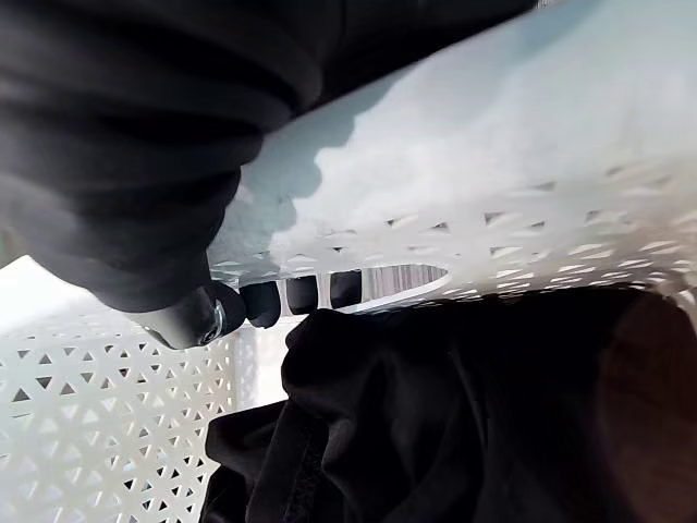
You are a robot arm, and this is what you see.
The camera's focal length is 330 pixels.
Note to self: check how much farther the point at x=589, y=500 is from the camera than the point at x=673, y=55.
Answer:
7 cm
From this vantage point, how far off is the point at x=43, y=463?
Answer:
17 cm
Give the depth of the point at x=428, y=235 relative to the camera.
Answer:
9 cm
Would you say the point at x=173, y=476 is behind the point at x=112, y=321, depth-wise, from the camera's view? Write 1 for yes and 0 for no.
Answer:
1
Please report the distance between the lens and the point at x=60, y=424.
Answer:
18 cm
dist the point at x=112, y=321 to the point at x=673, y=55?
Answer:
23 cm
